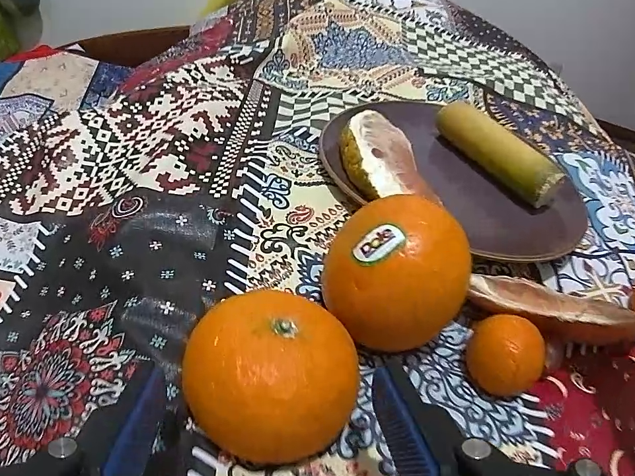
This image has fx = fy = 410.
Estimate the width of the orange at (268, 364): is it below 0.08 m? Return a boolean.
Answer:
true
Camera-relative depth: does the orange at (268, 364) move closer or farther to get to the patchwork cloth at (106, 224)?
Answer:
farther
Relative to the patchwork cloth at (106, 224), how far left/right, up/down and forward/back is the peeled pomelo segment at (576, 319), using the camera's directions?
Answer:
0.229 m right / 0.047 m down / 0.062 m back
I need the peeled pomelo segment at (576, 319) at the orange at (268, 364). Do I move it left or right in the picture?
Answer:
left
